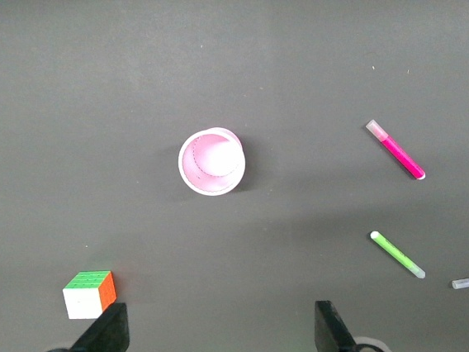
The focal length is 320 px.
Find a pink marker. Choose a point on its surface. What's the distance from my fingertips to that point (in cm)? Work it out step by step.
Where the fingertips would meet: pixel (222, 322), depth ≈ 16.4 cm
Pink marker: pixel (397, 149), depth ≈ 51.4 cm
Ahead = object depth - fingertip depth = 51.4 - 16.4 = 35.0 cm
Right of the fingertips ≈ 26.0 cm
Down from the fingertips ≈ -14.7 cm
Straight-line distance = √(ahead² + right² + down²) = √(35.0² + 26.0² + (-14.7)²) = 46.0 cm
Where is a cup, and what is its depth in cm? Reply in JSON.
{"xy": [211, 162], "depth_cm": 52.6}
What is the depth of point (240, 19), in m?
0.47
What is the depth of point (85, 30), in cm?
47.3
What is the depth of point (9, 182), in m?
0.54
